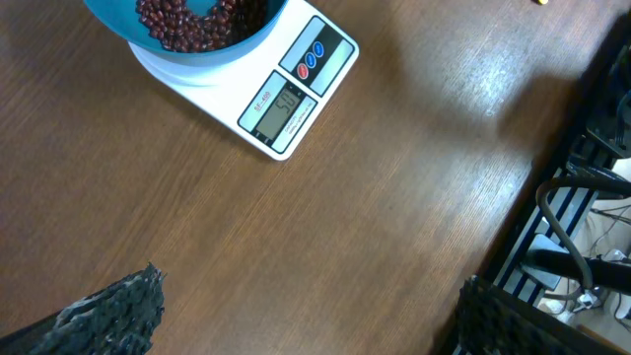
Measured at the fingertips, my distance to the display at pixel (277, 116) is 251mm.
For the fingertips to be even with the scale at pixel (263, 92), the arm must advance 254mm.
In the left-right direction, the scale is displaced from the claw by 52mm to the left.
